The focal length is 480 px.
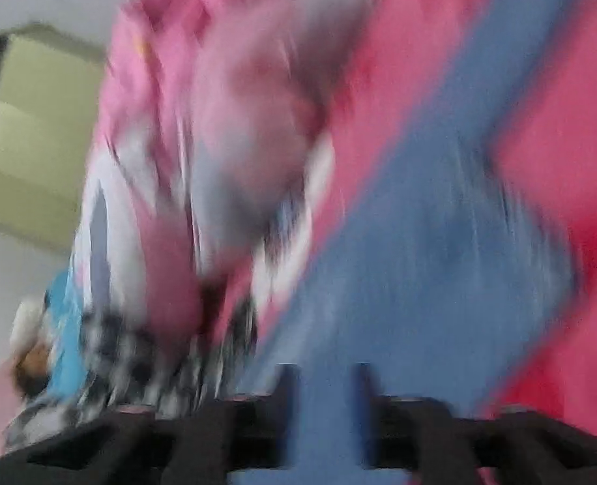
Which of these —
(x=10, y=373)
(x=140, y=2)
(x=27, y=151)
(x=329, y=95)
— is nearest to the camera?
(x=329, y=95)

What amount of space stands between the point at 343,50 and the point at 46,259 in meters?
2.311

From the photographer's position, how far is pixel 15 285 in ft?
6.983

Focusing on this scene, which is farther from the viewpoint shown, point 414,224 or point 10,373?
point 10,373

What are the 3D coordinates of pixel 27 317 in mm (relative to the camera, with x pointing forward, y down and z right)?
(1576, 265, -994)

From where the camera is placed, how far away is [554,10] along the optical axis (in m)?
0.236

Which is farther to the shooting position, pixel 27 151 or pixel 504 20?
pixel 27 151

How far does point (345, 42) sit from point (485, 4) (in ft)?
0.982

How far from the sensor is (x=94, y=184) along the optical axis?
781mm

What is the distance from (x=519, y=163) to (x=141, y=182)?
2.009ft

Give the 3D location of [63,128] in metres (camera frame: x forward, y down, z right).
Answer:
(2.180, -0.567, -1.167)

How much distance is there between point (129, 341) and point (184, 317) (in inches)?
4.06

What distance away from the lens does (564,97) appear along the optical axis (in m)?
0.220

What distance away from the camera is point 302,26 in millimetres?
612

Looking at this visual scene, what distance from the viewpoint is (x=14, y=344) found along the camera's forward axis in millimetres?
1554

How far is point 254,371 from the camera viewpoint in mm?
488

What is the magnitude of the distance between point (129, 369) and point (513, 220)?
631 mm

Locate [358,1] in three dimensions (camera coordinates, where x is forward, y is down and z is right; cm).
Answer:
(61.5, -33.4, 8.0)

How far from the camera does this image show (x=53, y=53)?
2.006 meters

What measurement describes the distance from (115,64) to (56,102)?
1523 millimetres

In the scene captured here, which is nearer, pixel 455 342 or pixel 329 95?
pixel 455 342

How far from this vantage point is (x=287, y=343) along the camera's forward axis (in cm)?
44.1

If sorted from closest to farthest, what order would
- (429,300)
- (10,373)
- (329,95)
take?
1. (429,300)
2. (329,95)
3. (10,373)
